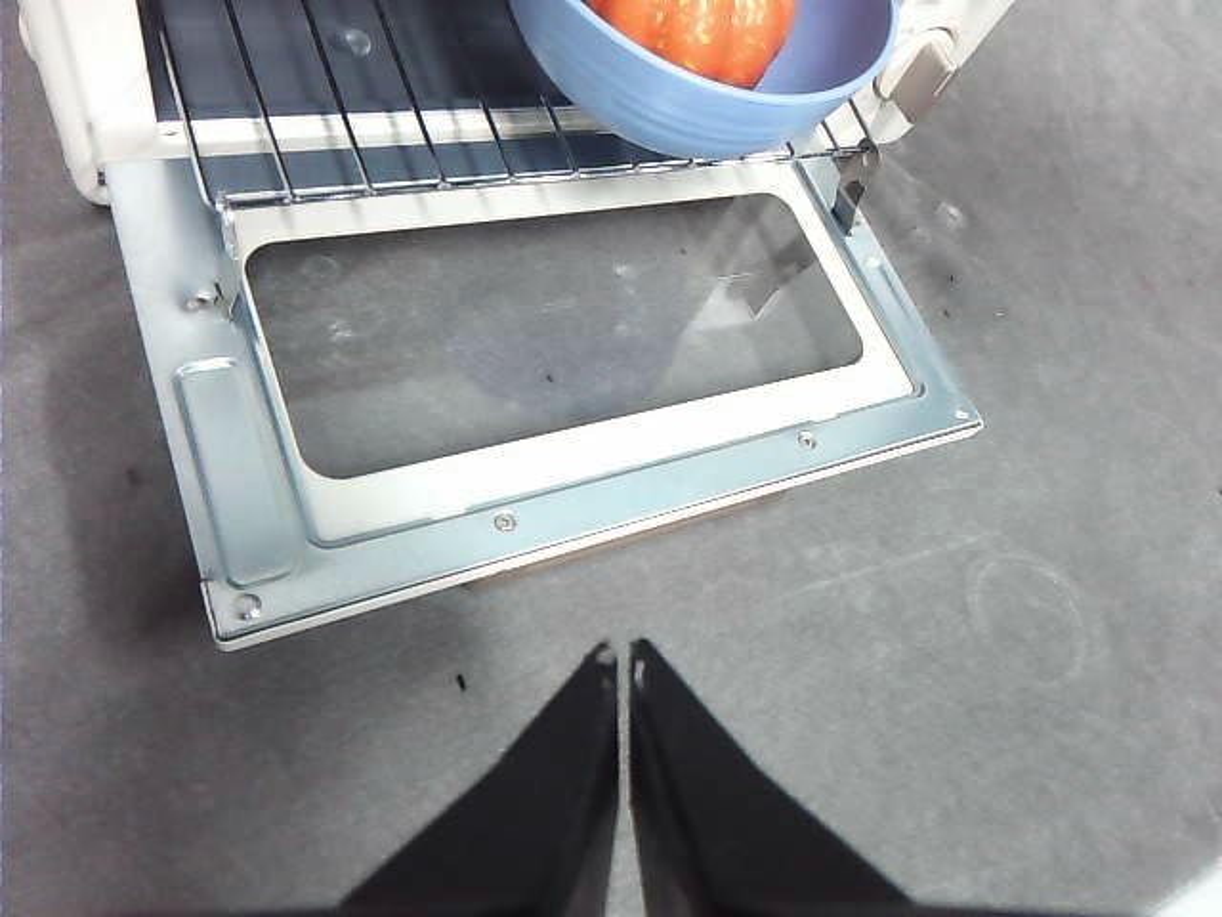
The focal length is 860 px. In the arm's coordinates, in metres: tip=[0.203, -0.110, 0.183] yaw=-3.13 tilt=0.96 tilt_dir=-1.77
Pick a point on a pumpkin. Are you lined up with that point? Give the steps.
Pumpkin: at (697, 29)
Where the gripper would land if lowered straight down: (473, 855)
Error right in the picture ≈ 0.032 m
Error up in the picture ≈ 0.216 m
Picture right, in the arm's axes = (cos(yaw), sin(yaw)) = (cos(-3.13), sin(-3.13)) = (-1.000, -0.012)
Picture up, in the arm's axes = (-sin(yaw), cos(yaw)) = (0.012, -1.000)
Move = error right × picture right + error up × picture up = 0.032 × (-1.000, -0.012) + 0.216 × (0.012, -1.000) = (-0.029, -0.216) m
Goal = tip + move = (0.203, -0.110) + (-0.029, -0.216) = (0.174, -0.326) m
Length of the move = √((-0.029)² + (-0.216)²) = 0.218 m
Lined up (within 0.02 m)? 0.218 ≥ 0.02, so no
